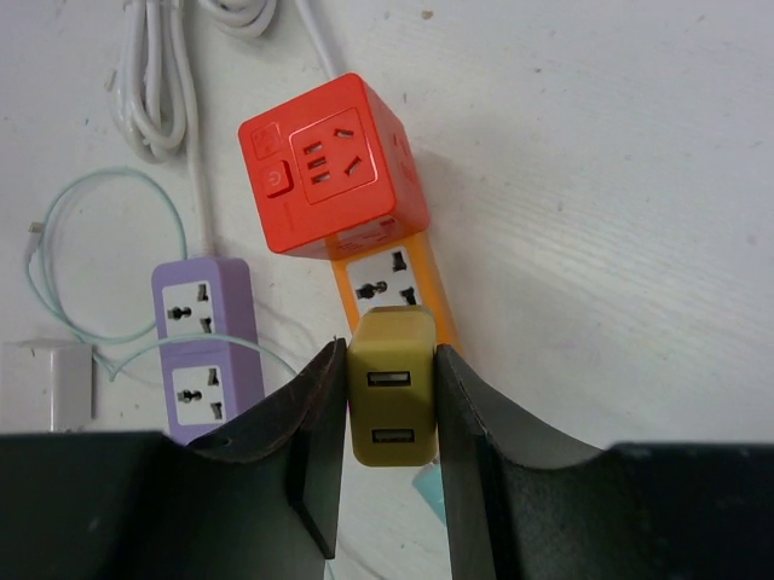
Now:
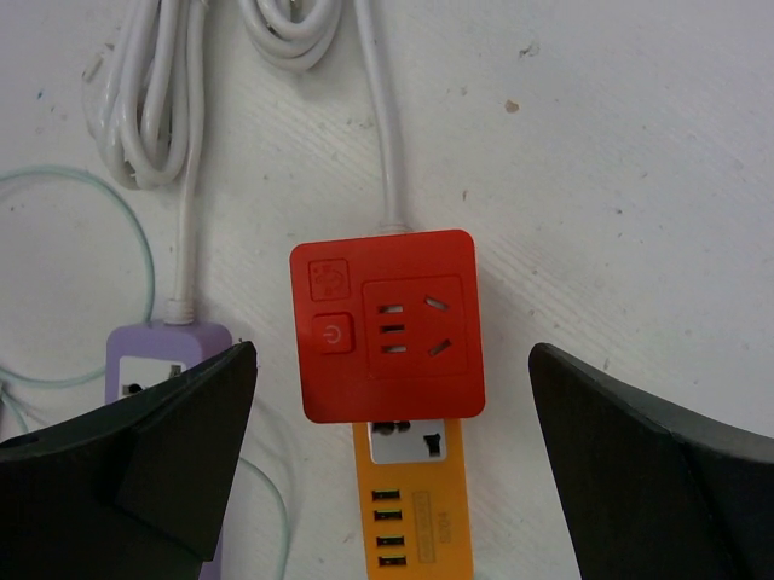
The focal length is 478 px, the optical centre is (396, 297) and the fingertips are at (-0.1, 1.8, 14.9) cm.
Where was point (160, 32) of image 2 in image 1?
[149, 37]
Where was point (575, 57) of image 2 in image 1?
out of view
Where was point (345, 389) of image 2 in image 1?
[292, 219]
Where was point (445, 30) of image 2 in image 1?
out of view
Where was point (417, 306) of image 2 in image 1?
[331, 139]
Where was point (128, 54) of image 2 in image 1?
[128, 56]
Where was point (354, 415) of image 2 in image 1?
[304, 237]
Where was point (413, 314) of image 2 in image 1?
[329, 146]
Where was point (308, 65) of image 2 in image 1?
[260, 31]
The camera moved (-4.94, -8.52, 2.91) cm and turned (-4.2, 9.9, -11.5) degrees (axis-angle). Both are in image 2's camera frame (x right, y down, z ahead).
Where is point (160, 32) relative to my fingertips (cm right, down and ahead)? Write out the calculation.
Match in image 1: (149, 37)
Lens distortion: small
Without the rotation = (149, 37) rotated by (4.2, -9.9, 11.5) degrees = (90, -103)
Disparity in y = -103 − 32 = -135 px
Pixels from centre = -103 − 297 = -400 px
Depth = (focal length × move down − pixels from centre × move ahead) ÷ disparity = (478 × (-8.52) − (-400) × 2.91) ÷ (-135) = (-4072.56 − (-1164)) ÷ (-135) = -2908.56 ÷ (-135) = 21.5 cm
Right of the camera ≈ -10.8 cm
Down from the camera ≈ -12.1 cm
Offset = (right, down, depth) − fingertips = (-10.8, -12.1, 21.5) − (-0.1, 1.8, 14.9) = (-10.7, -13.9, 6.6) cm
Would closing now pinch that exact spot? no
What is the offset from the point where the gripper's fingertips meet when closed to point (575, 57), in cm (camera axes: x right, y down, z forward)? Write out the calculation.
Match in image 1: out of view, so can't triangulate
Estimated depth ≈ 22.3 cm
Right of the camera ≈ 8.4 cm
Down from the camera ≈ -11.4 cm
Offset = (right, down, depth) − fingertips = (8.4, -11.4, 22.3) − (-0.1, 1.8, 14.9) = (8.5, -13.2, 7.4) cm
Would closing now pinch that exact spot? no
